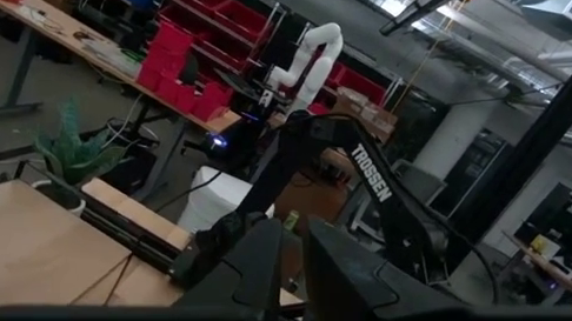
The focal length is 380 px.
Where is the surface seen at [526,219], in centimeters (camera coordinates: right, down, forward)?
(331.3, 81.6, 542.6)

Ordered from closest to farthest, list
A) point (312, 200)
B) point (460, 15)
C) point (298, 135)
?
point (298, 135), point (312, 200), point (460, 15)

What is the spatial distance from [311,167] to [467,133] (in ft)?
10.622

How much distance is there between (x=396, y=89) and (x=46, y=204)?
503.1 centimetres

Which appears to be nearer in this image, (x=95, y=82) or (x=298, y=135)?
(x=298, y=135)

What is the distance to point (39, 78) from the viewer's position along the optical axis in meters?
3.645

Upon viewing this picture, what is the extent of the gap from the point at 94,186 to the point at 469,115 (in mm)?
5204

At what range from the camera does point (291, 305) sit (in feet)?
2.560

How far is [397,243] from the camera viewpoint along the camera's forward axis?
20.10 inches

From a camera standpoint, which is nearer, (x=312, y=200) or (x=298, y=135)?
(x=298, y=135)

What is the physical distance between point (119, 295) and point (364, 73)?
4.804 metres

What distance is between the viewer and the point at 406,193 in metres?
0.545

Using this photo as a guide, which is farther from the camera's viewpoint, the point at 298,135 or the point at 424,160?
the point at 424,160

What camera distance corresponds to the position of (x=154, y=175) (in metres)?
3.058

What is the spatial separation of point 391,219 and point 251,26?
427.1cm

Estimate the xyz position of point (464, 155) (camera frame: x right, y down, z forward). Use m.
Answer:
(2.364, -0.060, 5.221)

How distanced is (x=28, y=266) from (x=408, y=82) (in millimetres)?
5213

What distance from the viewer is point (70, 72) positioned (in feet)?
14.035

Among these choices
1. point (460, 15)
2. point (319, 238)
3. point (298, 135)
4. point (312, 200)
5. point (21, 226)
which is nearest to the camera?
point (319, 238)

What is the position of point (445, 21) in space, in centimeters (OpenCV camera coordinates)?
(199.8, -174.7, 495.2)

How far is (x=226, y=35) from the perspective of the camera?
430.7 cm

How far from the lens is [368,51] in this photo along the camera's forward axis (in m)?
5.036

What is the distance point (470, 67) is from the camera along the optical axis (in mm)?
5126
